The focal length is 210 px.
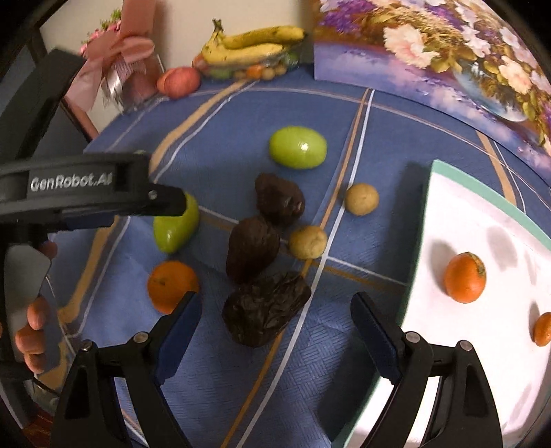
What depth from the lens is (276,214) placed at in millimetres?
143

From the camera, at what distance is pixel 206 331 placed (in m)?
0.131

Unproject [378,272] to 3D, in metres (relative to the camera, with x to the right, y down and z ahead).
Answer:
(0.072, 0.025, 0.133)

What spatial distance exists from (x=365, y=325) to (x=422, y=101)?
34.0 cm

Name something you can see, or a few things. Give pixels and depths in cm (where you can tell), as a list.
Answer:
- pink bouquet (116, 58)
- mango (175, 226): 14.5 cm
- orange (172, 284): 12.3 cm
- round green fruit (297, 148): 16.2 cm
- dark wrinkled fruit (265, 308): 10.9 cm
- white tray (482, 206)

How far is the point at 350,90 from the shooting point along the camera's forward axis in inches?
9.77

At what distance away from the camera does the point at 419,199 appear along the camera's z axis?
0.494 feet

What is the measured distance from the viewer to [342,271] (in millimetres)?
138

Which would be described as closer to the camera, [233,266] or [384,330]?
[384,330]

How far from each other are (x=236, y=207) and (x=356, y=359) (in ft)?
0.481

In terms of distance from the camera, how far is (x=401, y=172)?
16.5 cm

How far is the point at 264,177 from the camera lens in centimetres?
16.4

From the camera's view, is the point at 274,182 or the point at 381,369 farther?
the point at 274,182

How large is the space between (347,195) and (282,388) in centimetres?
14.0

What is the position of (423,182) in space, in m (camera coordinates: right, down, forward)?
(0.138, -0.050, 0.156)

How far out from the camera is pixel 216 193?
18.5 centimetres

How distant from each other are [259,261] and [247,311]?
3.4 centimetres

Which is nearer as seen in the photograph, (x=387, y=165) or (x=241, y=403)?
(x=241, y=403)
